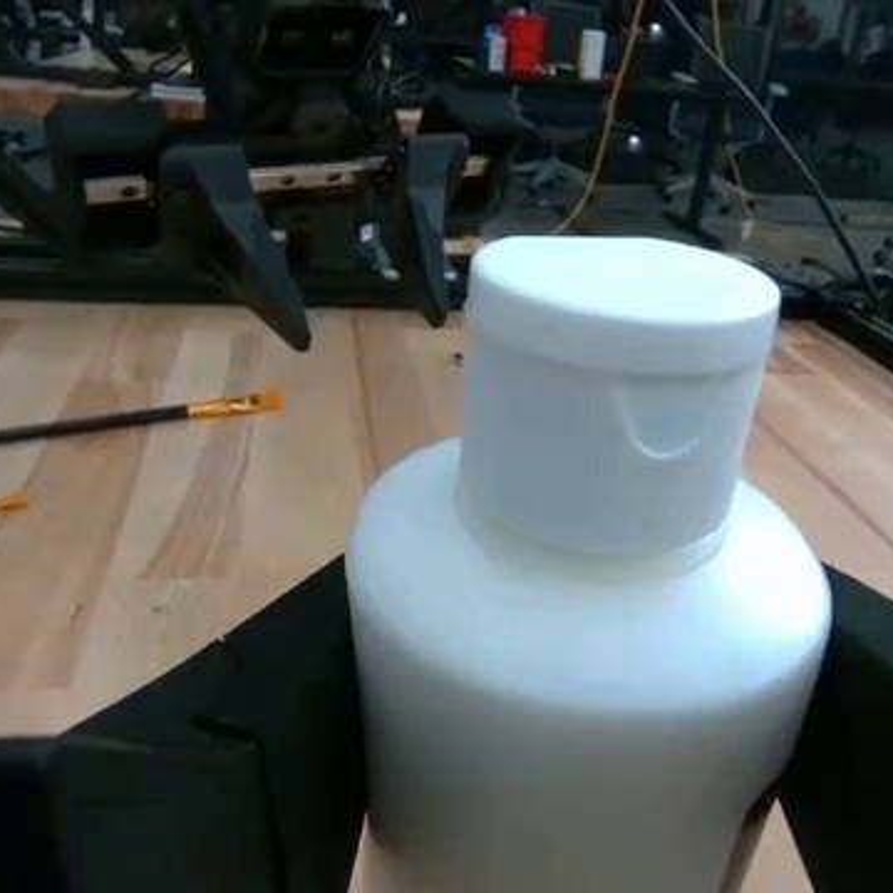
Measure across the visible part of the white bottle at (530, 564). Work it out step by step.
True size ≈ 4.8 cm
Edges: (348, 564), (819, 564)
Size in the image = 819 − 348 = 471 px
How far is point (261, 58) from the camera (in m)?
0.295
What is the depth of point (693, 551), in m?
0.075
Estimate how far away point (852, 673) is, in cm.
7.4
